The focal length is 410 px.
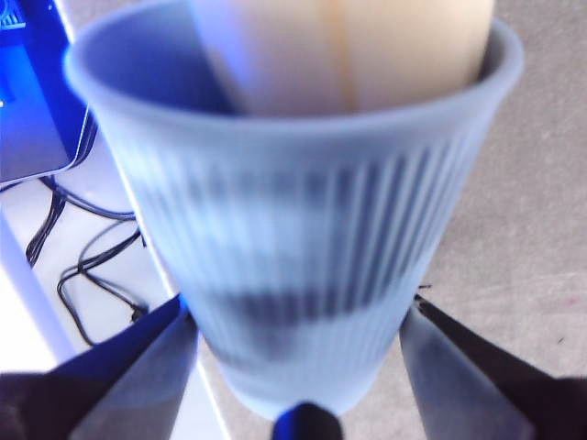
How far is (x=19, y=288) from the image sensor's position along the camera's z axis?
188 millimetres

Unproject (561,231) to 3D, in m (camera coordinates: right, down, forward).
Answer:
(0.163, 0.008, 0.260)

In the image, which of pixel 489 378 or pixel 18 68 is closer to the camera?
pixel 489 378

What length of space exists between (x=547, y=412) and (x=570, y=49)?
7.82 inches

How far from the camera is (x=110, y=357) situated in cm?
8.5

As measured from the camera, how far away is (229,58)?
102mm

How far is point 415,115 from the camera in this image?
0.069 metres

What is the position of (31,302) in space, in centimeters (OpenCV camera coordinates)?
(-12.6, 3.9, 19.4)

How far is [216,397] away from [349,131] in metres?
0.199

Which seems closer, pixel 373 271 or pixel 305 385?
pixel 373 271

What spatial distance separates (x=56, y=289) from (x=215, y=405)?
3.202 feet

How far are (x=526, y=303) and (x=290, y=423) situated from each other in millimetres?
256

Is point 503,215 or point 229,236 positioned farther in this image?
point 503,215

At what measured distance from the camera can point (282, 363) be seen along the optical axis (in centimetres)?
10.1

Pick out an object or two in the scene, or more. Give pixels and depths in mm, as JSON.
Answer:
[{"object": "cup", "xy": [303, 248], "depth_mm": 77}, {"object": "sponge", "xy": [367, 50], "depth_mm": 97}]

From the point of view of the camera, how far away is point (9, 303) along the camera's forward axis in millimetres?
187

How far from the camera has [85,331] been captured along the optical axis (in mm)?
1106

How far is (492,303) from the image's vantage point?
0.267 meters
